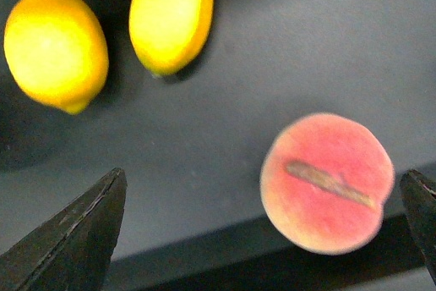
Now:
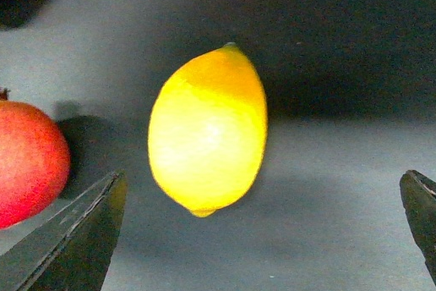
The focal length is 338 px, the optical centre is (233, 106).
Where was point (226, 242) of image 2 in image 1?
[104, 129]
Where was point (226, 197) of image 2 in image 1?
[73, 84]
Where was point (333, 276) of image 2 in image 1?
[178, 119]
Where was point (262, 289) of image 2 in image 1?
[138, 149]
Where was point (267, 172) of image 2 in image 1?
[114, 69]
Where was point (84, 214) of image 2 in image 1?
on the gripper
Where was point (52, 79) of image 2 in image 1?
out of view
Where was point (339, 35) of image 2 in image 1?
out of view
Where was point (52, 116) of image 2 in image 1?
out of view
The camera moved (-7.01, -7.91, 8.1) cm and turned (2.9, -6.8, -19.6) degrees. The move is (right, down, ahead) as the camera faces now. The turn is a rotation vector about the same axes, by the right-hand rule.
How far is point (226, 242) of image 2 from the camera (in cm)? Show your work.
Same point in image 1: (104, 129)
Lens distortion: small
With the camera's turn undone = (104, 129) rotated by (-2.9, 6.8, 19.6) degrees = (144, 108)
Disparity in y = 108 - 242 = -134 px
Pixels from centre = 108 - 106 = 2 px
Depth = (focal length · move down - pixels from centre · move ahead) / disparity = (338 · (-7.91) - 2 · 8.1) / (-134) = (-2673.58 - 16.2) / (-134) = -2689.78 / (-134) = 20.1 cm
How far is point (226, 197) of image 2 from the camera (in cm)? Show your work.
Same point in image 1: (73, 84)
Lens distortion: small
With the camera's turn undone = (73, 84) rotated by (-2.9, 6.8, 19.6) degrees = (132, 58)
Disparity in y = 58 - 197 = -139 px
Pixels from centre = 58 - 106 = -48 px
Depth = (focal length · move down - pixels from centre · move ahead) / disparity = (338 · (-7.91) - (-48) · 8.1) / (-139) = (-2673.58 - (-388.8)) / (-139) = -2284.78 / (-139) = 16.4 cm
